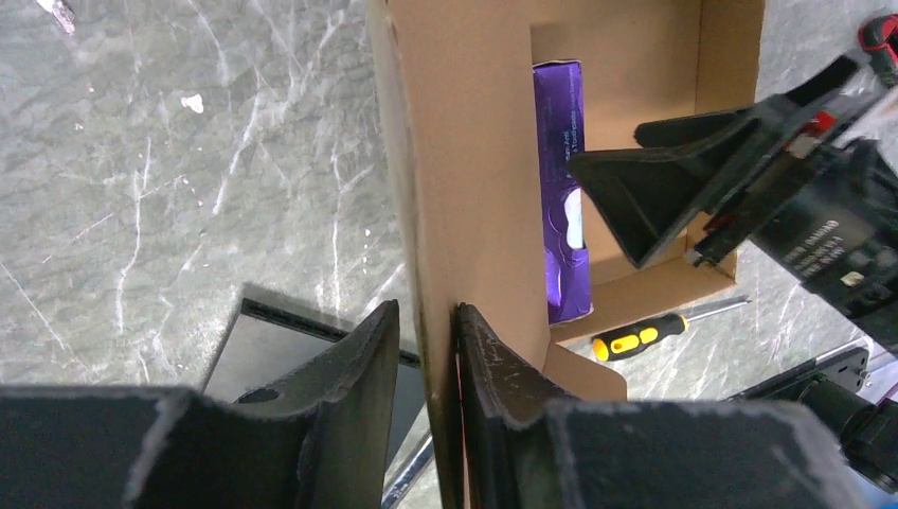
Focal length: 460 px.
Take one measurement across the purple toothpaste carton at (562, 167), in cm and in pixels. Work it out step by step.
Actual span ≈ 18.3 cm
Endpoints: (556, 61), (572, 320)
Span in the image = sqrt((572 - 556)^2 + (320 - 61)^2) = 259 px
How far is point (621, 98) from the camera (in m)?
0.36
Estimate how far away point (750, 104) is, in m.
0.35
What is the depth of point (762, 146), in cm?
18.0
